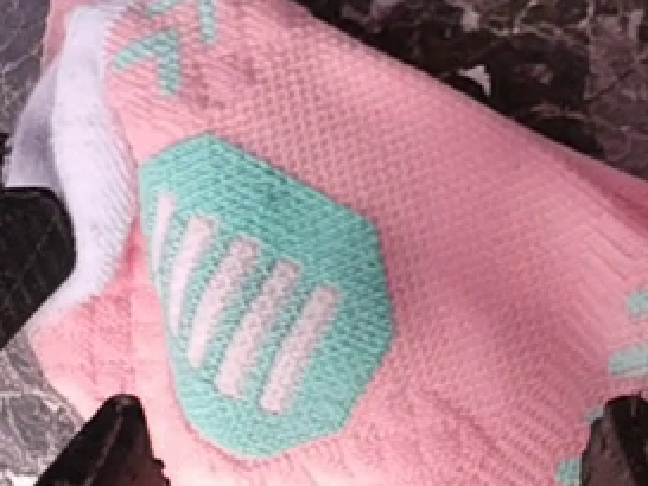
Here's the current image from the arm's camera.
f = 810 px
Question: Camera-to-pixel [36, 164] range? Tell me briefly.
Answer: Looks like 0.138m.

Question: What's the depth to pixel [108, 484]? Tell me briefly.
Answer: Around 0.066m.

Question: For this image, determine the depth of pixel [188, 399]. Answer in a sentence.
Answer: It's roughly 0.129m from the lens.

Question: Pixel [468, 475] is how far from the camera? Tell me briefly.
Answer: Somewhere near 0.104m.

